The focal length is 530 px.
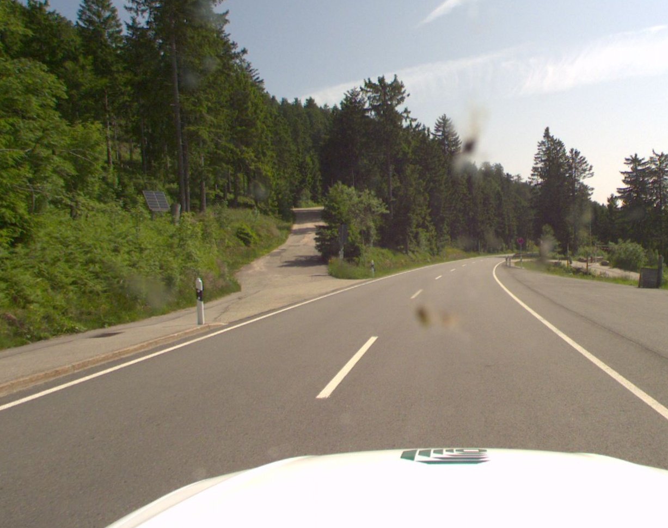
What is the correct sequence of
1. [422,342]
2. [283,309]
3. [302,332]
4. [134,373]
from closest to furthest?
[134,373]
[422,342]
[302,332]
[283,309]

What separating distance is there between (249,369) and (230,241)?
121ft

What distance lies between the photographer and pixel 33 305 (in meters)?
12.5

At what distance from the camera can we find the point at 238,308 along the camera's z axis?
16.9 metres

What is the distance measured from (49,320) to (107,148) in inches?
357

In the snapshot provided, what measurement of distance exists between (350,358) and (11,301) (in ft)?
26.2

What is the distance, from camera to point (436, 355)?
761cm

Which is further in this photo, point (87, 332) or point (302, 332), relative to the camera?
point (87, 332)

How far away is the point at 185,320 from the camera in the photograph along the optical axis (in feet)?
46.9

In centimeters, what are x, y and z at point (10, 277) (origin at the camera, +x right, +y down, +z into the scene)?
(-632, 24, 1222)

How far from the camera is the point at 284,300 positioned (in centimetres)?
1862

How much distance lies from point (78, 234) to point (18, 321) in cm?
776

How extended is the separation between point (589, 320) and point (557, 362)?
434 cm

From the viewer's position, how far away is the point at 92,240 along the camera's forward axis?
1703 cm

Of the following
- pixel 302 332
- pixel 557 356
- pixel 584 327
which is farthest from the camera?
pixel 302 332

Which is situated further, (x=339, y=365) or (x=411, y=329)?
(x=411, y=329)

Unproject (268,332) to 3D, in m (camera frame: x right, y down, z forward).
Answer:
(-1.19, 1.35, 11.12)

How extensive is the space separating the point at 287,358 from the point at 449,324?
13.4 feet

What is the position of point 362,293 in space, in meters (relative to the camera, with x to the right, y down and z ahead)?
(1.27, 1.13, 20.47)

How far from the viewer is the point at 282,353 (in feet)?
28.3

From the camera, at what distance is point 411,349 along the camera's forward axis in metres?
8.23

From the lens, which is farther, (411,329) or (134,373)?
(411,329)

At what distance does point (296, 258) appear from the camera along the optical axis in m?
41.8
